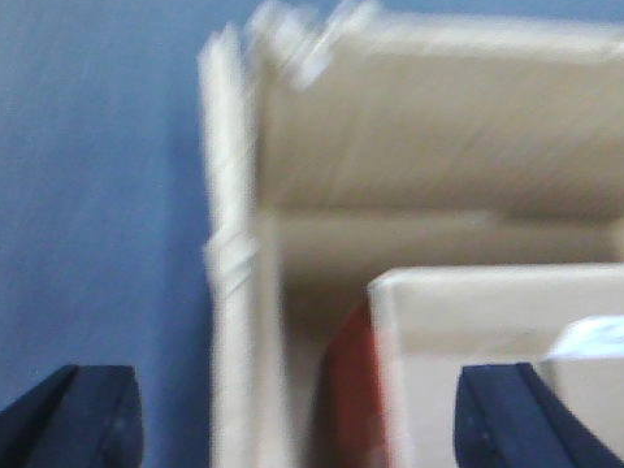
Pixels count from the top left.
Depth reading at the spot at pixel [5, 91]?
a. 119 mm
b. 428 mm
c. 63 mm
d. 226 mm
b
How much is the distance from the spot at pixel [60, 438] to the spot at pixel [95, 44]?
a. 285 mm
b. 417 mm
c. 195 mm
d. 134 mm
b
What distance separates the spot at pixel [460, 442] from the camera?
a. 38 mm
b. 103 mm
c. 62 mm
b
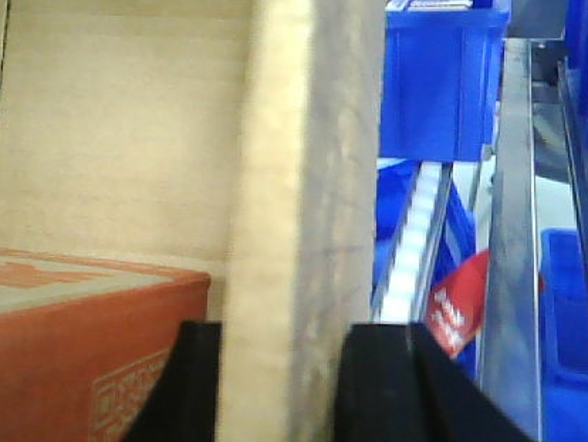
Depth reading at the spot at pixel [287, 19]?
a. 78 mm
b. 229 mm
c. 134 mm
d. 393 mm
a
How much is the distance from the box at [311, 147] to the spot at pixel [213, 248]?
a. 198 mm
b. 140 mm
a
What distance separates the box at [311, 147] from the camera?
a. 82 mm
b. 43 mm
a
